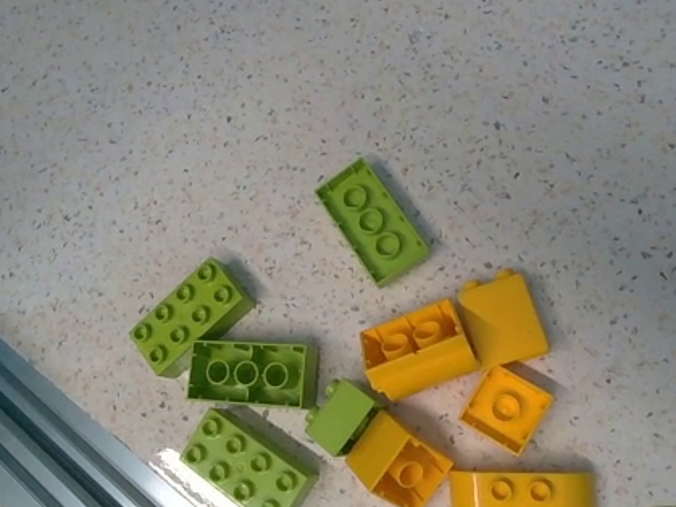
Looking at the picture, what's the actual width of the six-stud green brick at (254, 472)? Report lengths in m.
0.033 meters or so.
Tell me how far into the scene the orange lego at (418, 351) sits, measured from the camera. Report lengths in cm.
Roughly 27.9 centimeters.
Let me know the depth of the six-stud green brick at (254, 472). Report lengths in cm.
Estimated at 30.7 centimeters.
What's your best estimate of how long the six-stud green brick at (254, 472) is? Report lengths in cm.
I'd guess 6.6 centimeters.
